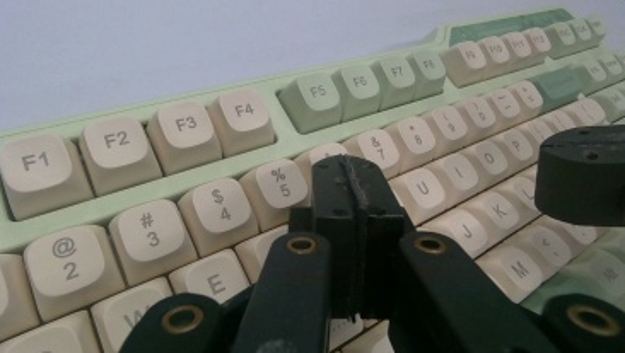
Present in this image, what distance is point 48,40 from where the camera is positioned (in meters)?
0.158

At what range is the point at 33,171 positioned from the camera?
0.087 m

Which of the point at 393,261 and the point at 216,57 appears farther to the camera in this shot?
the point at 216,57

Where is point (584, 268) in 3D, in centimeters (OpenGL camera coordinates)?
(9.7, -3.3, -13.3)

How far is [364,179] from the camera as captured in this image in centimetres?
8.7

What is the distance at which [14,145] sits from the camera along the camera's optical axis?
88mm

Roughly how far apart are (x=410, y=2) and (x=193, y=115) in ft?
0.702

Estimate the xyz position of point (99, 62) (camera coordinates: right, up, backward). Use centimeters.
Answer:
(-9.3, 5.0, -16.0)

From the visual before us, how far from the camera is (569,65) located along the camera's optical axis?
205 mm

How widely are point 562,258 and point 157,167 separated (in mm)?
137

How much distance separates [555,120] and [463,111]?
0.177 ft

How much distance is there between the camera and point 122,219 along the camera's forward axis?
8.9 centimetres

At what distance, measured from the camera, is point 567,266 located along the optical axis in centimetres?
13.5

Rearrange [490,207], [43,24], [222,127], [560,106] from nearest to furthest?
[222,127] < [490,207] < [43,24] < [560,106]

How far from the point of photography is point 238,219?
0.327 feet

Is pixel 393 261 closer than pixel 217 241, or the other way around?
pixel 393 261

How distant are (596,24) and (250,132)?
0.233 m

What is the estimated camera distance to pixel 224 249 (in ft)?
0.327

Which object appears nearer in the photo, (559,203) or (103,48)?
(559,203)

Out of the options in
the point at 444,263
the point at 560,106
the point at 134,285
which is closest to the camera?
the point at 444,263

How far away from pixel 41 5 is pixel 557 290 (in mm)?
242

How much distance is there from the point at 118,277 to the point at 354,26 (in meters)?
0.196

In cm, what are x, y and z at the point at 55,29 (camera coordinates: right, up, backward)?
(-11.5, 6.6, -16.2)
